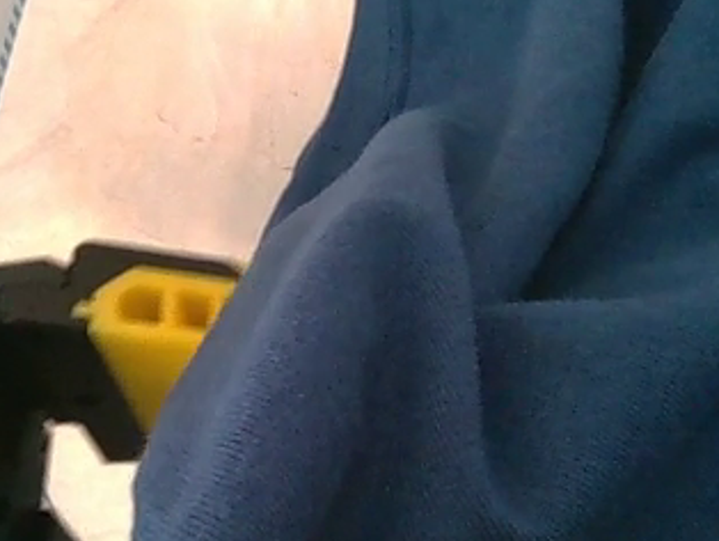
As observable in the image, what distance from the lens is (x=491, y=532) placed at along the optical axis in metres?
0.131

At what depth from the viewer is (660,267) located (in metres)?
0.191

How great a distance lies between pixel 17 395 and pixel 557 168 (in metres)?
0.127

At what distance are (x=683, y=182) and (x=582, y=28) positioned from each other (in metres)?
0.047

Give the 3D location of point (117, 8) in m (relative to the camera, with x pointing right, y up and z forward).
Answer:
(-0.128, 0.139, 0.477)

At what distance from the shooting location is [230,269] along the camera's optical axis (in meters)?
0.206

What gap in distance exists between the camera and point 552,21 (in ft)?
0.743

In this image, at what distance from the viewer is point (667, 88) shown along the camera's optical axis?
0.663 feet

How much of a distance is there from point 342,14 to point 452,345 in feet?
0.746

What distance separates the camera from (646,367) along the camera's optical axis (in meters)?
0.154

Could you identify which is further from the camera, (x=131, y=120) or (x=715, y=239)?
(x=131, y=120)

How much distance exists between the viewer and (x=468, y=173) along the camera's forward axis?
216mm

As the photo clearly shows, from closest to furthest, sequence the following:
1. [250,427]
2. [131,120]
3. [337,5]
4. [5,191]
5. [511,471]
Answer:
1. [250,427]
2. [511,471]
3. [337,5]
4. [131,120]
5. [5,191]

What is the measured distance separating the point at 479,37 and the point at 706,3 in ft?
0.201

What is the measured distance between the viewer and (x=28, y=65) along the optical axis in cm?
56.7

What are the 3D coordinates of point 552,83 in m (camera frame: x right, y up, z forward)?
(0.043, 0.042, 0.216)

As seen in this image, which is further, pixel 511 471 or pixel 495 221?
pixel 495 221

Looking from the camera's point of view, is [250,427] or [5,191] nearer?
[250,427]

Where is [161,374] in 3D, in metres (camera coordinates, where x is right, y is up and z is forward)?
(-0.044, -0.023, 0.194)

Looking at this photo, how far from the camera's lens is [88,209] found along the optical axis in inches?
18.58

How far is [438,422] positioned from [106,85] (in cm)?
39.4

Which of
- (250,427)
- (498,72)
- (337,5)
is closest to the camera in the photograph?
(250,427)

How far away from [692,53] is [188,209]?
0.240m
